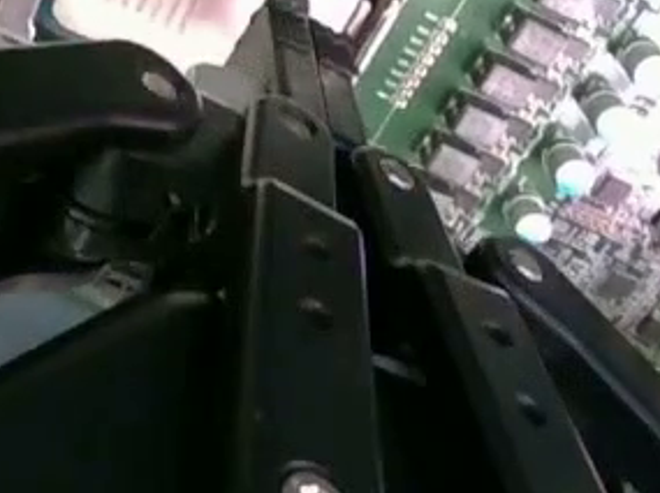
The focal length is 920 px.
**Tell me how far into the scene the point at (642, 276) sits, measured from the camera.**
Around 0.223m.

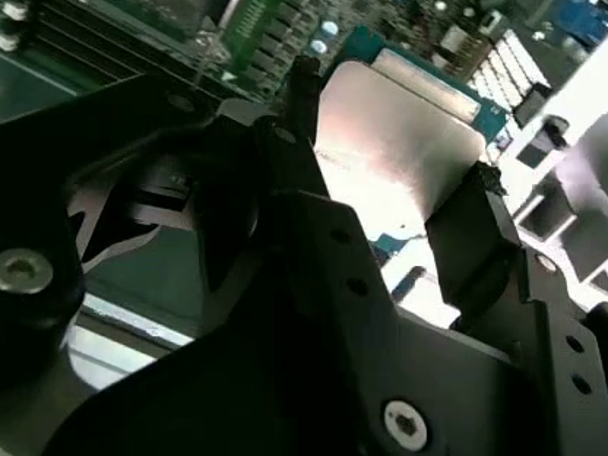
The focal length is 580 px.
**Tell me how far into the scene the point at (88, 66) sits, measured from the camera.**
Around 0.342m.

